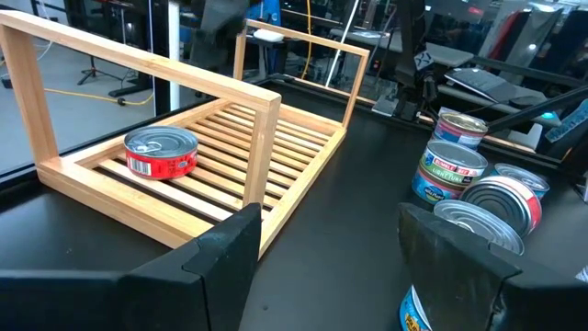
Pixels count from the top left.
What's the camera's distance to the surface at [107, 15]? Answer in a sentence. In camera coordinates, the surface at [107, 15] has a depth of 3.072 m.
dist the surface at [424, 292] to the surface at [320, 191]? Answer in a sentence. The actual distance between the surface at [424, 292] and the surface at [320, 191] is close to 0.326 m.
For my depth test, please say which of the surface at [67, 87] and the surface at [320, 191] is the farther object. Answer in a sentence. In terms of distance to the camera, between the surface at [67, 87] and the surface at [320, 191] the larger belongs to the surface at [67, 87].
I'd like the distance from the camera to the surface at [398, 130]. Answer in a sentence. The depth of the surface at [398, 130] is 0.686 m.
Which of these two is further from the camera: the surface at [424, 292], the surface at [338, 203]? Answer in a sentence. Looking at the surface at [424, 292] and the surface at [338, 203], the one further back is the surface at [338, 203].
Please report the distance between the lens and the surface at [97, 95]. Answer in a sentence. The distance from the camera to the surface at [97, 95] is 2.383 m.
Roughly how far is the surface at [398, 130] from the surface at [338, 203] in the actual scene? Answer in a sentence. distance from the surface at [398, 130] to the surface at [338, 203] is roughly 0.369 m
